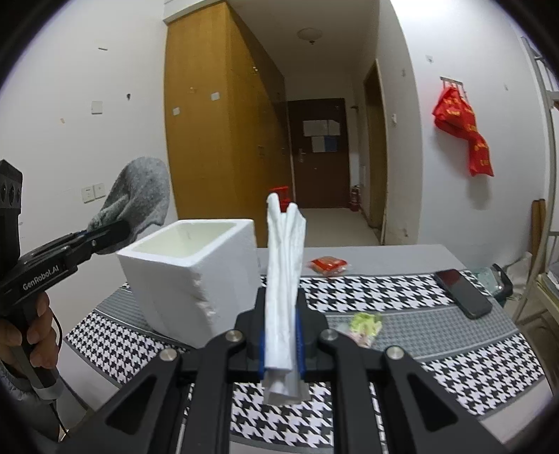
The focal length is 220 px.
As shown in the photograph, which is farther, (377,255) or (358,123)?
(358,123)

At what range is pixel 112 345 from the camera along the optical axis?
266 mm

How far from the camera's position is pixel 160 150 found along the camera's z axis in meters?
1.443

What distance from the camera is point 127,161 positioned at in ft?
3.683

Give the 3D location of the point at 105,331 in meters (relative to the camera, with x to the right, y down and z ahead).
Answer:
(-0.366, 0.211, 0.300)

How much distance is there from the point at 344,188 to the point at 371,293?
365.0 centimetres

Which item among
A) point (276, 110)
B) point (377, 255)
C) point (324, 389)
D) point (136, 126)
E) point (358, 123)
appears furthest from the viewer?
point (358, 123)

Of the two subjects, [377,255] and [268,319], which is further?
[377,255]

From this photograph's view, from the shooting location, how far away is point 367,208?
294.2 cm

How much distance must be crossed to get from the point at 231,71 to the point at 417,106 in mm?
1339

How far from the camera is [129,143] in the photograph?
112.2 centimetres

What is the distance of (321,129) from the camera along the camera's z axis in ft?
11.577

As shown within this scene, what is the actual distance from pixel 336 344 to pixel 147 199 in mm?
173

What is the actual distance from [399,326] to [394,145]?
176.2cm

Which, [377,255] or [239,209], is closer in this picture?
[377,255]

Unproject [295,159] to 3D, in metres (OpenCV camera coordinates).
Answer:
(0.290, -1.241, 3.802)

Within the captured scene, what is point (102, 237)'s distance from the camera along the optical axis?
0.131 m

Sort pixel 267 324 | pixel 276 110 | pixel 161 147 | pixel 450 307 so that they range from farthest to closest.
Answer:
pixel 276 110, pixel 161 147, pixel 450 307, pixel 267 324

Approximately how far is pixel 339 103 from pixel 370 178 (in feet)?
5.574

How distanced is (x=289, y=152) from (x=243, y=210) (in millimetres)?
2494

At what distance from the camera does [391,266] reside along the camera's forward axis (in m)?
0.466

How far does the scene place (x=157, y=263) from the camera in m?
0.237

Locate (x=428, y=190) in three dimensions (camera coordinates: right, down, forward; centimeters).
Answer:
(94.6, -24.7, 112.6)
